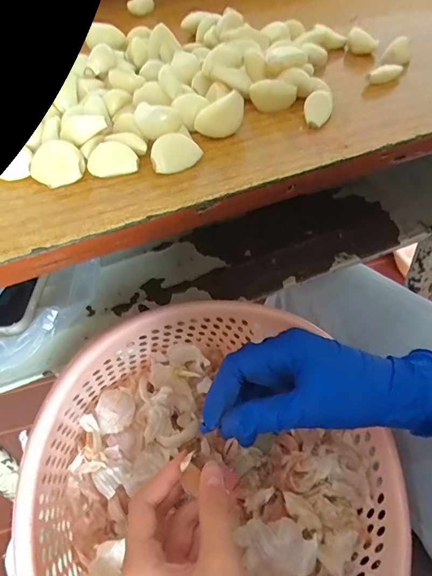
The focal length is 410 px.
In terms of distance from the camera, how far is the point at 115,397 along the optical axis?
0.340 meters

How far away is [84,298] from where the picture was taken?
349 millimetres

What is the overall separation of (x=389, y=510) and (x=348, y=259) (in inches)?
8.08

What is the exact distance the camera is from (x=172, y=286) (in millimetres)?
367

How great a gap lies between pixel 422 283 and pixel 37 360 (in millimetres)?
399

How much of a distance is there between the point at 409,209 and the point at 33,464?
0.384 meters

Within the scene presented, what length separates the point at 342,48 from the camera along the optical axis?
0.301 meters

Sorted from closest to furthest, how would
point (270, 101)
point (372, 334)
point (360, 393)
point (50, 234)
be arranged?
point (50, 234), point (270, 101), point (360, 393), point (372, 334)

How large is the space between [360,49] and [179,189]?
187 millimetres

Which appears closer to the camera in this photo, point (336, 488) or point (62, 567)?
point (62, 567)

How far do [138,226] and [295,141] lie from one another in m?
0.101

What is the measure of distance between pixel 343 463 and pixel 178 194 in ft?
0.849

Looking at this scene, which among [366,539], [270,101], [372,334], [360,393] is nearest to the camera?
[270,101]

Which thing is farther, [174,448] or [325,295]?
[325,295]

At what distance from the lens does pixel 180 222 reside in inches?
7.96

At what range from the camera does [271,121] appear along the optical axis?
0.244 meters

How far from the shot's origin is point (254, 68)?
25.6cm

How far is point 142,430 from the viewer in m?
0.339

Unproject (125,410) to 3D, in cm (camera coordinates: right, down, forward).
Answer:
(-7.3, 10.0, 33.7)

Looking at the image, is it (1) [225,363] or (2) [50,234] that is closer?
(2) [50,234]

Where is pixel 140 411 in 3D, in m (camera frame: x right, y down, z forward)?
(-0.062, 0.102, 0.343)

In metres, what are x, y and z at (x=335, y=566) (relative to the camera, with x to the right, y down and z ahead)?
(0.088, 0.204, 0.304)

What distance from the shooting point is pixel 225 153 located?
22.6 cm
